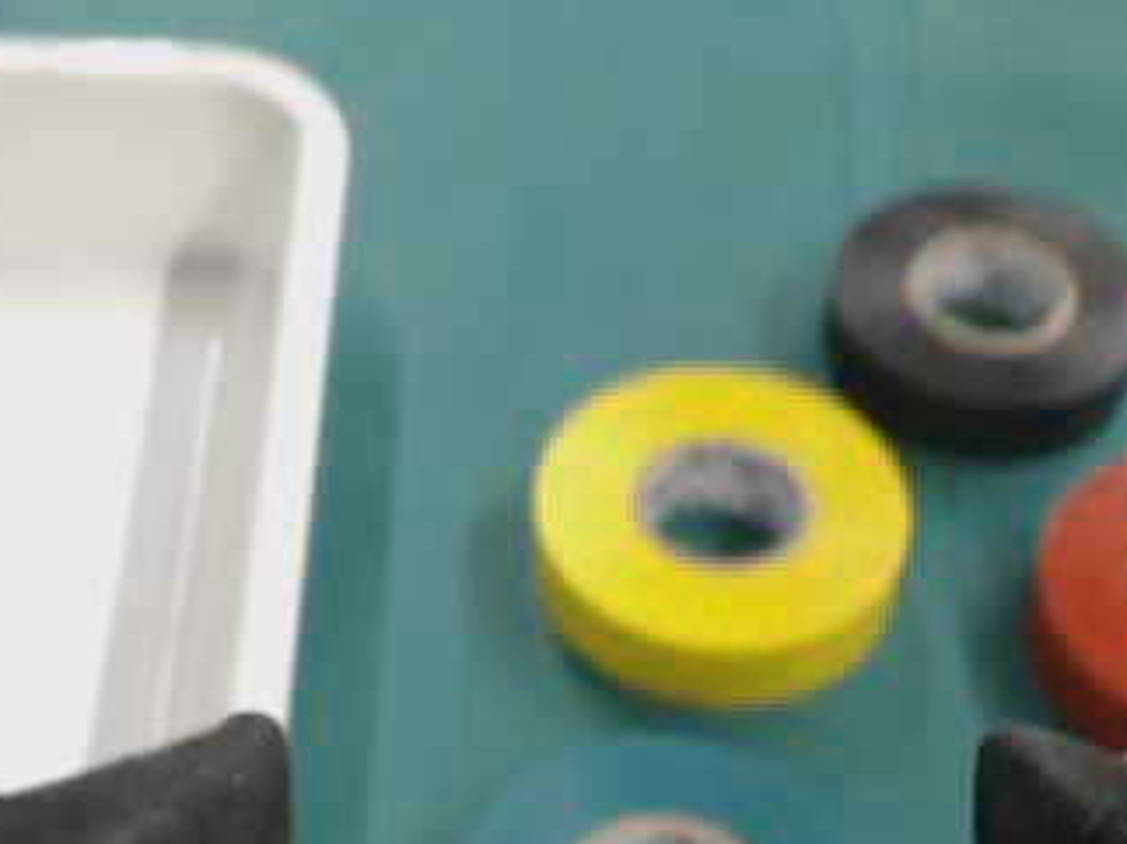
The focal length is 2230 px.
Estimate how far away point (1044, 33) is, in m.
0.574
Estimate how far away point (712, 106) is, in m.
0.547
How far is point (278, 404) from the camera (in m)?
0.412
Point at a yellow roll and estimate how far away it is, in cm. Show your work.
Location: (754, 621)
Endpoints: (537, 535), (908, 535)
Size in pixels = 908 - 537 = 371 px
Real size: about 7.2 cm
Distance = focal length * real size / size in pixels = 2230 * 7.2 / 371 = 43.3 cm
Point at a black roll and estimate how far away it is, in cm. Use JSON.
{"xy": [988, 313], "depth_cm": 49.7}
